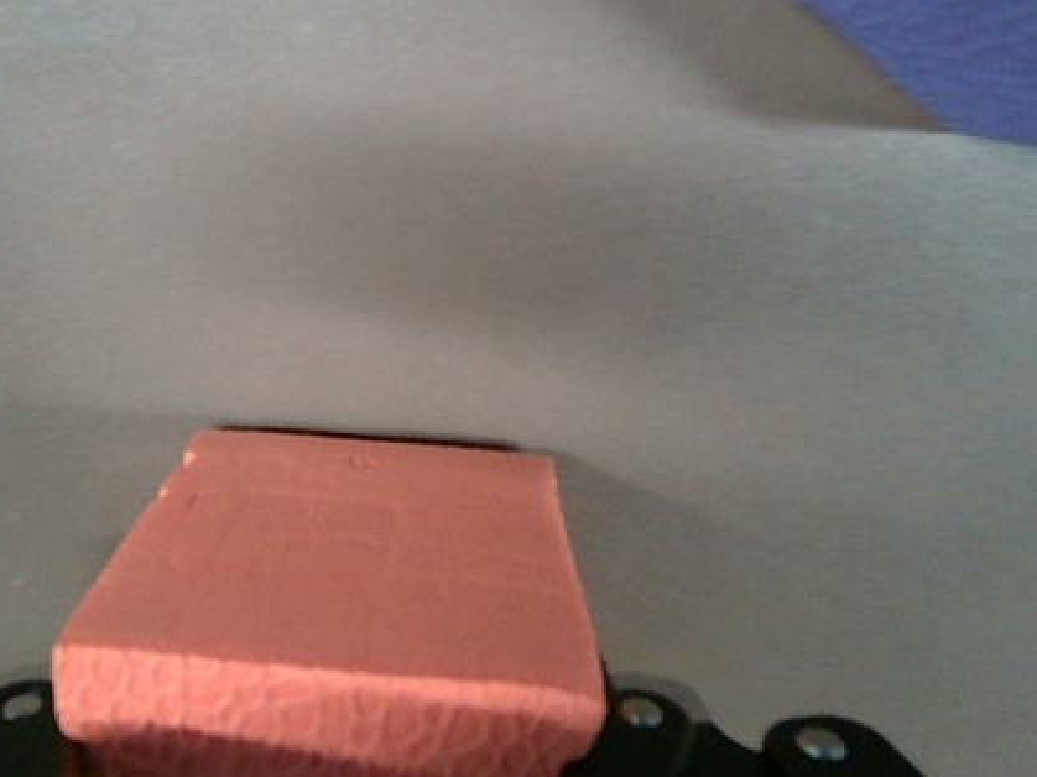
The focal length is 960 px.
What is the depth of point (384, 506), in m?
0.138
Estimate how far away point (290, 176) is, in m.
0.156
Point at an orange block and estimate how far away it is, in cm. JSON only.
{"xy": [327, 659], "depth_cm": 10.1}
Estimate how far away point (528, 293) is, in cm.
15.9
